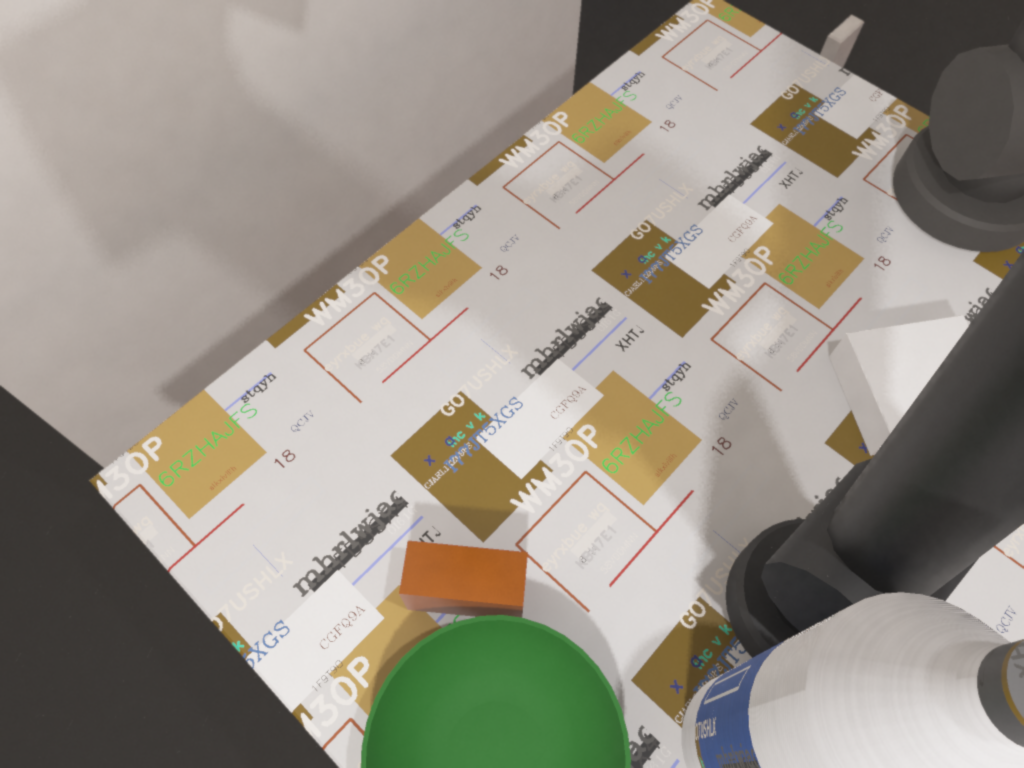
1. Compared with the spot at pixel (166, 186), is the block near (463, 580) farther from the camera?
no
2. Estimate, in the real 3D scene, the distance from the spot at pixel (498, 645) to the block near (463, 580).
approx. 4.9 cm
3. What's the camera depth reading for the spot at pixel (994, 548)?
approx. 55.2 cm
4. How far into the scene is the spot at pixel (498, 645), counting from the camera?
approx. 49.8 cm
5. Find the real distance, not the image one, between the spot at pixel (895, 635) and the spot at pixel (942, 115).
approx. 51.7 cm
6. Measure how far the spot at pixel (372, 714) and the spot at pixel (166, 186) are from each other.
approx. 47.4 cm
